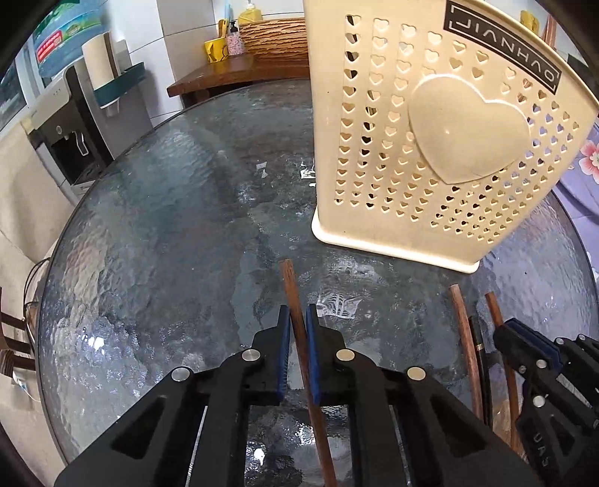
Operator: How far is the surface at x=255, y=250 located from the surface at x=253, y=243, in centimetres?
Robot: 0.6 cm
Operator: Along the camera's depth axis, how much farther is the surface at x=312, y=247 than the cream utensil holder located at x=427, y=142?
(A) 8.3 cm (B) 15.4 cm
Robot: (A) 8.3 cm
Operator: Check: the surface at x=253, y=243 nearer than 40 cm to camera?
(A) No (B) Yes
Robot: (B) Yes
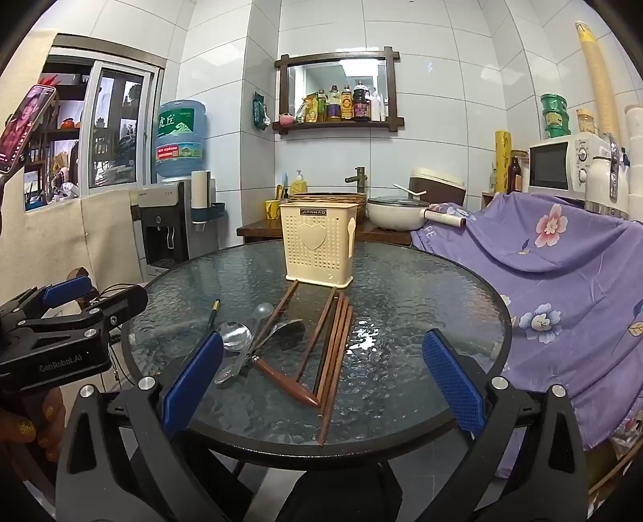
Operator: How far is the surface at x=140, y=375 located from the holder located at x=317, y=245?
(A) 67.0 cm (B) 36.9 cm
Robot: (B) 36.9 cm
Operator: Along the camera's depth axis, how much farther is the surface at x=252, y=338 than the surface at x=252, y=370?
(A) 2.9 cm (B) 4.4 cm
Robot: (B) 4.4 cm
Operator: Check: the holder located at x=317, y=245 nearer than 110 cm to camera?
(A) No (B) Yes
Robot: (B) Yes
